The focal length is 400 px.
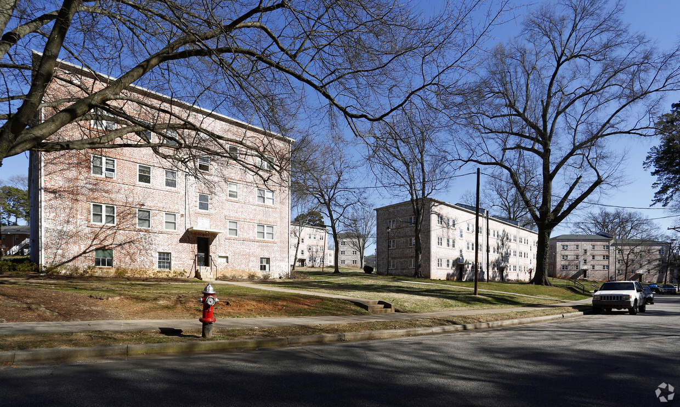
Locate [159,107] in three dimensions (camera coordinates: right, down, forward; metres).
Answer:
(-4.83, -2.57, 10.83)

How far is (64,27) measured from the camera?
8289 millimetres

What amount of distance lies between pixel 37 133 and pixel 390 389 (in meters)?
9.21

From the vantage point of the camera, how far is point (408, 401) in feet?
15.6

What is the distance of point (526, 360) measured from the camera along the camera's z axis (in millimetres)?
7324

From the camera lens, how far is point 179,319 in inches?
418

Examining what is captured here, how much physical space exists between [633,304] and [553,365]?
53.3ft

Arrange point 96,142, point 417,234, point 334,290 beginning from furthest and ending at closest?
point 417,234 → point 334,290 → point 96,142

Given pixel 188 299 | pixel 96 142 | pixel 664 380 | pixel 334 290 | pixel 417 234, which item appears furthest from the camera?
pixel 417 234

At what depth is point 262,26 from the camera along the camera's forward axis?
9.34 metres

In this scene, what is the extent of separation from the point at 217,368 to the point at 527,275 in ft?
250

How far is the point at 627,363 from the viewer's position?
7105 millimetres

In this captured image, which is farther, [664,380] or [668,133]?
[668,133]

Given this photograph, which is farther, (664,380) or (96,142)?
(96,142)

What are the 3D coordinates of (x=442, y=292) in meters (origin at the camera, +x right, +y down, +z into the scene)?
(6.13, 5.36, 24.23)

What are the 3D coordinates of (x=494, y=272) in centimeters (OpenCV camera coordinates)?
(2329, 1039, 6075)

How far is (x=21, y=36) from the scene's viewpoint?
9.14m

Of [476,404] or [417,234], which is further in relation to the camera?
[417,234]

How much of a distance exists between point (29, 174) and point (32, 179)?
1519 mm

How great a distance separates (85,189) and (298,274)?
20914 millimetres

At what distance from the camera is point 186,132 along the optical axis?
54.2 ft

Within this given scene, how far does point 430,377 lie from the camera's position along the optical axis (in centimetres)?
595

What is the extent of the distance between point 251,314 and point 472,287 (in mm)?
23158
